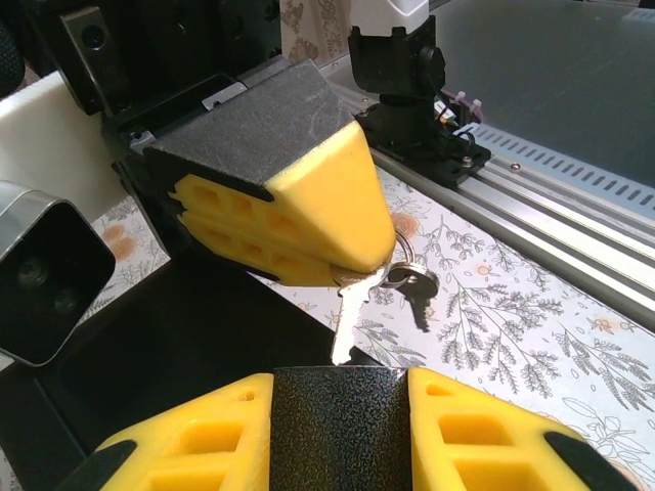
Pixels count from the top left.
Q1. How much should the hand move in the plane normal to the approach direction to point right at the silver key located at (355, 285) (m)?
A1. Approximately 0.005 meters right and 0.014 meters up.

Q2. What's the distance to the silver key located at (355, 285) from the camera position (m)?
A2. 0.110 meters or so.

